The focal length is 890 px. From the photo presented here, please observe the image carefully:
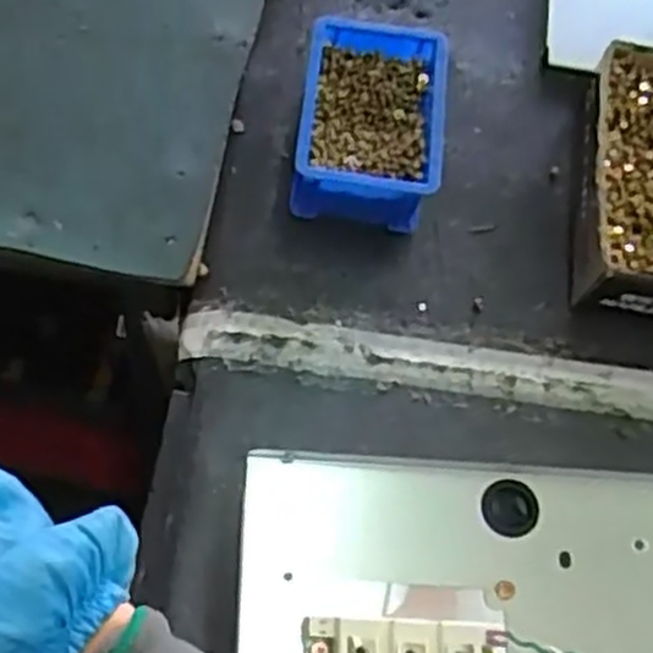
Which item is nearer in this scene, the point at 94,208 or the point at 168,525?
the point at 168,525

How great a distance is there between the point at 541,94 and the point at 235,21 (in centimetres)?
25.6

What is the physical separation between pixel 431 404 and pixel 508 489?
0.129 m

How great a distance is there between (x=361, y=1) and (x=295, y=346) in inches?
13.56

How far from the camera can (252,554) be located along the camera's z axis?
448 millimetres

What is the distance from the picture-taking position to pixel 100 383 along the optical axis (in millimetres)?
1051

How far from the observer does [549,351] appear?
0.643m

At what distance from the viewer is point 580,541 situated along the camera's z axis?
1.578ft

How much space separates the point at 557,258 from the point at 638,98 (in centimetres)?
14.1

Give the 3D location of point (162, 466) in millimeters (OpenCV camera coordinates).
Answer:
(-106, 90, 557)

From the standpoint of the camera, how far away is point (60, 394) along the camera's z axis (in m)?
1.042

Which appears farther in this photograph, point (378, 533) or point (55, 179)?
point (55, 179)

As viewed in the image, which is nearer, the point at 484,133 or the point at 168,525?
the point at 168,525

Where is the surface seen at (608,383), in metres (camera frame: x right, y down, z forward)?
(0.189, 0.041, 0.637)

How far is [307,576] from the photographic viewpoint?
452mm

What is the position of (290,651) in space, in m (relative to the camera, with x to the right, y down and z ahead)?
(-0.018, 0.161, 0.432)

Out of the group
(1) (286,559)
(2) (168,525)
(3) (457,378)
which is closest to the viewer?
(1) (286,559)

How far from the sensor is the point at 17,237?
0.612m

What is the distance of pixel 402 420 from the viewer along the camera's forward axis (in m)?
0.593

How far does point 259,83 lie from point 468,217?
198 millimetres

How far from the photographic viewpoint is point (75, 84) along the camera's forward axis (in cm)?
70.8

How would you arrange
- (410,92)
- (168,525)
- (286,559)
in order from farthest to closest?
1. (410,92)
2. (168,525)
3. (286,559)

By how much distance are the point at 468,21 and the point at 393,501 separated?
1.572 ft
